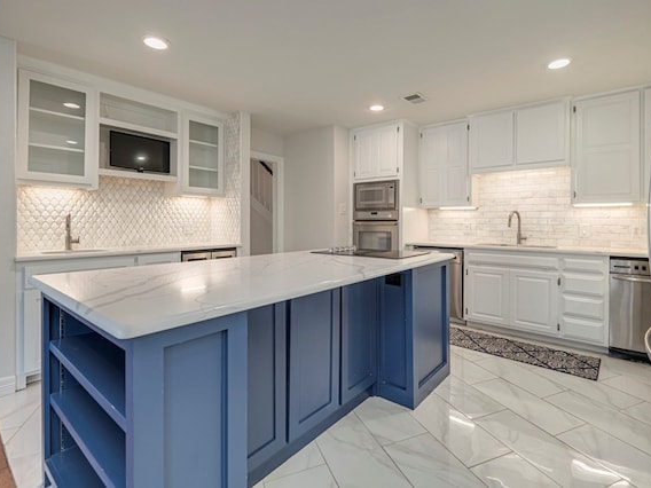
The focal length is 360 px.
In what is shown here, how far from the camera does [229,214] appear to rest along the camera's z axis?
4237mm

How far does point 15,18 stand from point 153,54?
778 mm

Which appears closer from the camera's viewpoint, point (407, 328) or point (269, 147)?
point (407, 328)

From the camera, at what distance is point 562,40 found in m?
2.45

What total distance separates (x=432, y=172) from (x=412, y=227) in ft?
2.44

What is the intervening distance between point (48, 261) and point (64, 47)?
5.12 ft

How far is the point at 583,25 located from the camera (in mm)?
2263

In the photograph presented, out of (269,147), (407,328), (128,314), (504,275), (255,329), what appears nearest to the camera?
(128,314)

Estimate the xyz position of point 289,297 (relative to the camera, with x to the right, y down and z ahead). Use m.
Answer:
(-0.13, 0.19, 1.28)

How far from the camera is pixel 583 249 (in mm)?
3417

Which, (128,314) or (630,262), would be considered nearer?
(128,314)

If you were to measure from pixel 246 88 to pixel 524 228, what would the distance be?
3373 mm

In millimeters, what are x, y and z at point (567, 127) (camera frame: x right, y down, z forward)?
(2391, -1147, 3494)

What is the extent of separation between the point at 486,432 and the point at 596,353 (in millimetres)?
2010

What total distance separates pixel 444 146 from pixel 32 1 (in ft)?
12.9

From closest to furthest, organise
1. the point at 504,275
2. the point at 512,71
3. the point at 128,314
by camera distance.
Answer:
1. the point at 128,314
2. the point at 512,71
3. the point at 504,275

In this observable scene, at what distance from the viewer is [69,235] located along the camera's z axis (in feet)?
10.5

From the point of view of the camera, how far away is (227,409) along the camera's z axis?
1111mm

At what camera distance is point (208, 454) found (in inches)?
42.9

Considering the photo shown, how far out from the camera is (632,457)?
1.75m

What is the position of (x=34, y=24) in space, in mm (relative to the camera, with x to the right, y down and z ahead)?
(-1867, -1412, 2380)

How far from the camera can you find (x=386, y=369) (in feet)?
7.75

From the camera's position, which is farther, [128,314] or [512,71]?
[512,71]
